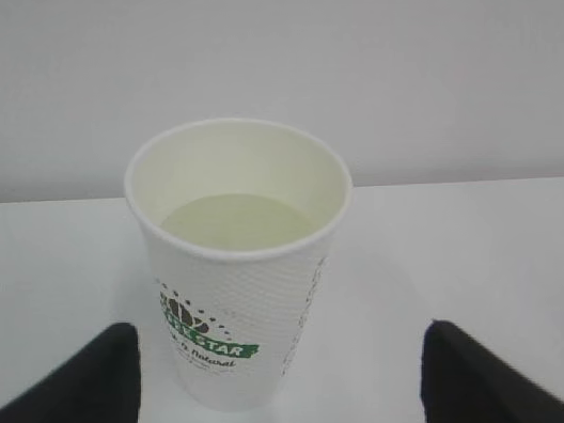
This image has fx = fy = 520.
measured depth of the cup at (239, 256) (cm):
16.5
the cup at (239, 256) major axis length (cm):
11.5
